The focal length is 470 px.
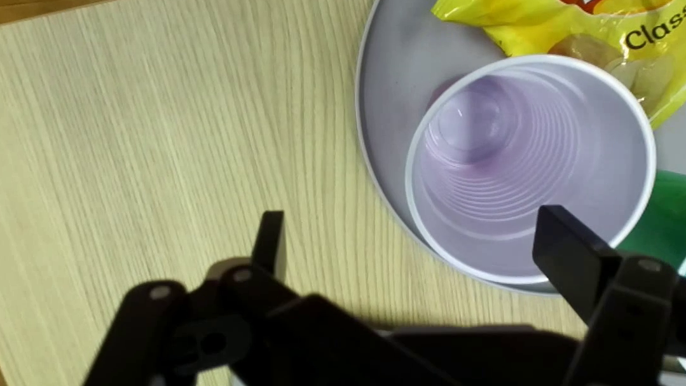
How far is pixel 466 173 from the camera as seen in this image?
0.30m

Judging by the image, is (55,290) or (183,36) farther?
(55,290)

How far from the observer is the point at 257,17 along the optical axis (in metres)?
0.29

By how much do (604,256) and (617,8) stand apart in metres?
0.17

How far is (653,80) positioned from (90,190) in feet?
1.19

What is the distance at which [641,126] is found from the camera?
193 millimetres

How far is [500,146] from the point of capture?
0.30 metres

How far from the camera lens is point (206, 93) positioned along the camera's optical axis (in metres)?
0.30

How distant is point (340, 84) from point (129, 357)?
23.4 centimetres

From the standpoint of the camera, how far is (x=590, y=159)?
0.780 ft

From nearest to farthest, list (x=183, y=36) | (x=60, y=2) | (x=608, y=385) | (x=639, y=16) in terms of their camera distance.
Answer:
(x=608, y=385)
(x=639, y=16)
(x=183, y=36)
(x=60, y=2)

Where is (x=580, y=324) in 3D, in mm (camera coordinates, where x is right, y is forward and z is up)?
(164, 334, -91)

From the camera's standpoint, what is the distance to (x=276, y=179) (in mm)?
315

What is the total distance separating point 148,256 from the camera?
33.6 cm

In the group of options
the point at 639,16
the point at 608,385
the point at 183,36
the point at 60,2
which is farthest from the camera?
the point at 60,2

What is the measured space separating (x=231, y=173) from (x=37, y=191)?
14.4 cm

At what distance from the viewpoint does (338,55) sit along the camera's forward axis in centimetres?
29.0

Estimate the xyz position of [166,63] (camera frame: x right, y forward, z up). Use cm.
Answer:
(-11.5, 29.6, 8.4)

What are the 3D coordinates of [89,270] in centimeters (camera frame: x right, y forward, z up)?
(-19.0, 34.2, -5.8)

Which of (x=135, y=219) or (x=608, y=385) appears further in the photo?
(x=135, y=219)

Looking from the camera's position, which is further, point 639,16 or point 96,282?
point 96,282

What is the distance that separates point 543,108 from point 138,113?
255 millimetres

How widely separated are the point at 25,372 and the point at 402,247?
1.053 ft
